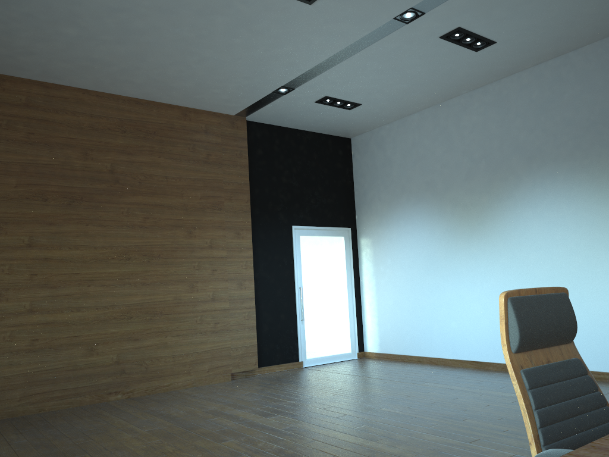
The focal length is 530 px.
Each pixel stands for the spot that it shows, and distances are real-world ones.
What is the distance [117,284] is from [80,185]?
1.24 meters

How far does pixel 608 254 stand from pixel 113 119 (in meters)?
5.94

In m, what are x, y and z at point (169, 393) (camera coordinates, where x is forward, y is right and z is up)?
(6.43, -1.64, -1.72)

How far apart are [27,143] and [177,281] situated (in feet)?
7.68

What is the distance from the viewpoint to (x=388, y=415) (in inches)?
186

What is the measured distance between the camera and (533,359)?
178 centimetres

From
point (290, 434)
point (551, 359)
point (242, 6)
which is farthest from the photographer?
point (242, 6)

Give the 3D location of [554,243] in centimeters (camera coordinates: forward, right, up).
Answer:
(618, 293, 11)

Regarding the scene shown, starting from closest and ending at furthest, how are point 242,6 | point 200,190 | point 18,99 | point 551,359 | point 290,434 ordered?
point 551,359 < point 290,434 < point 242,6 < point 18,99 < point 200,190

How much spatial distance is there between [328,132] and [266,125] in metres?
1.16

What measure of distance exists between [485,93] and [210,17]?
12.6 feet

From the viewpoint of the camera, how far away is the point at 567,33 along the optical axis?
219 inches

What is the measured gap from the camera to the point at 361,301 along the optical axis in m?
8.81

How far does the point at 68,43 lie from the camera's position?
17.1 ft

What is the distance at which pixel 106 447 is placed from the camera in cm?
419

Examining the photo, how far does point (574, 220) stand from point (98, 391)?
5.81 metres

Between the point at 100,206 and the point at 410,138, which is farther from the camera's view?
the point at 410,138

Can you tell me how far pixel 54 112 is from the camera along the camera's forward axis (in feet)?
20.0

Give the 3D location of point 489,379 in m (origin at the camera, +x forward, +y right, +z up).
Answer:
(6.21, 2.18, -1.49)

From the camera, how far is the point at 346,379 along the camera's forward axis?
22.0 feet

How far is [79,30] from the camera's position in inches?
195

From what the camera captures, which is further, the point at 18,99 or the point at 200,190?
the point at 200,190
